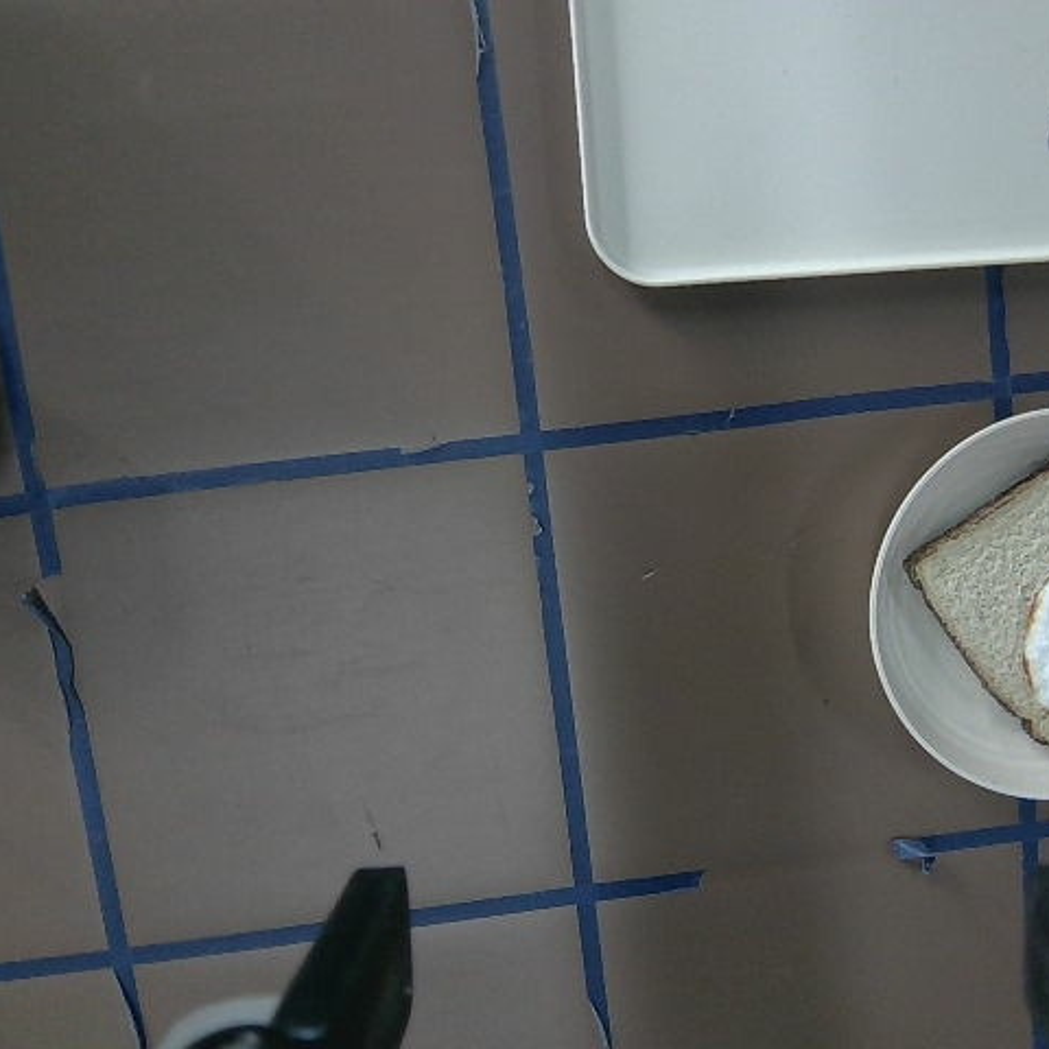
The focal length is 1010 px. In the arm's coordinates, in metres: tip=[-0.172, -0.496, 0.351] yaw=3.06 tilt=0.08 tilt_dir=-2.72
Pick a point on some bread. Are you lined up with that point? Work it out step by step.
Bread: pixel (982, 573)
Where the gripper would land: (610, 591)
Error right in the picture: about 0.185 m
Error up in the picture: about 0.006 m
Picture right, in the arm's axes = (cos(yaw), sin(yaw)) = (cos(3.06), sin(3.06)) = (-0.997, 0.082)
Picture up, in the arm's axes = (-sin(yaw), cos(yaw)) = (-0.082, -0.997)
Move = error right * picture right + error up * picture up = 0.185 * (-0.997, 0.082) + 0.006 * (-0.082, -0.997) = (-0.185, 0.009) m
Goal = tip + move = (-0.172, -0.496) + (-0.185, 0.009) = (-0.357, -0.487) m
Distance to move = sqrt((-0.185)^2 + 0.009^2) = 0.185 m
Lined up (within 0.02 m)? 0.185 >= 0.02, so no
